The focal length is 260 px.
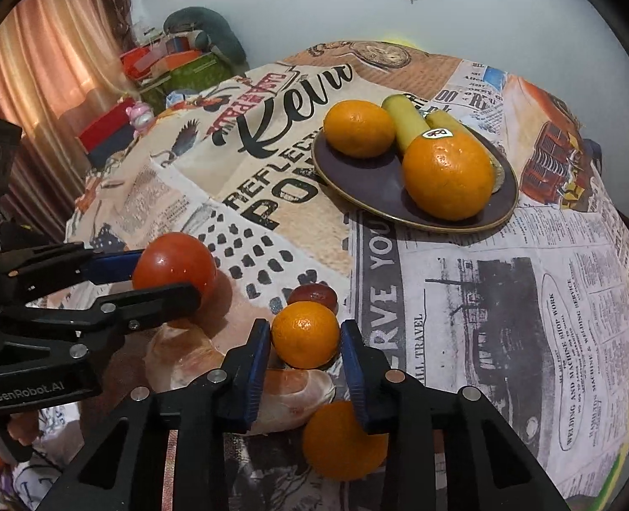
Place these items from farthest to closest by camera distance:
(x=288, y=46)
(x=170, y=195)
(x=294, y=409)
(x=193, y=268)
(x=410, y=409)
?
(x=288, y=46) → (x=170, y=195) → (x=193, y=268) → (x=294, y=409) → (x=410, y=409)

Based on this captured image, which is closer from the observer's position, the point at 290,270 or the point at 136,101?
the point at 290,270

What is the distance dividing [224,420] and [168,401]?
0.79 inches

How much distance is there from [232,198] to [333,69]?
290 mm

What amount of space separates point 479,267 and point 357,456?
0.138m

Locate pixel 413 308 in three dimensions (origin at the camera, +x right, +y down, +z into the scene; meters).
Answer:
(0.056, 0.029, 0.136)

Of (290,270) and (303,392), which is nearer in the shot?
(303,392)

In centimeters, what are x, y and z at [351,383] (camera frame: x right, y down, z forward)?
(1.5, 4.9, 9.0)

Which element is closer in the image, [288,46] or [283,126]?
[283,126]

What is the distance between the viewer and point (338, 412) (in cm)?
8.8

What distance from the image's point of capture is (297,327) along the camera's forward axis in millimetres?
111

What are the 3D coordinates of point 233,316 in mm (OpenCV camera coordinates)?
(-47, 36, 144)

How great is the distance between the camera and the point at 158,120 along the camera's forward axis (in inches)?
12.21

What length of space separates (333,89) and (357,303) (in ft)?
1.075

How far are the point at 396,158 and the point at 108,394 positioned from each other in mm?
292

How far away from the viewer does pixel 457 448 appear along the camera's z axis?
0.161ft

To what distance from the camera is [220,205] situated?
0.696ft

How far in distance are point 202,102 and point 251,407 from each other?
0.405 meters

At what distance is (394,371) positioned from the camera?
78 mm

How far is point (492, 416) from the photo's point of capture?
0.051 metres

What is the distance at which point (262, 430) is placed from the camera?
0.092m

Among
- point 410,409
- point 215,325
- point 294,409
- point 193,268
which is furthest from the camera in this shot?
point 215,325

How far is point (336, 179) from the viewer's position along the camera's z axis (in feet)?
0.627
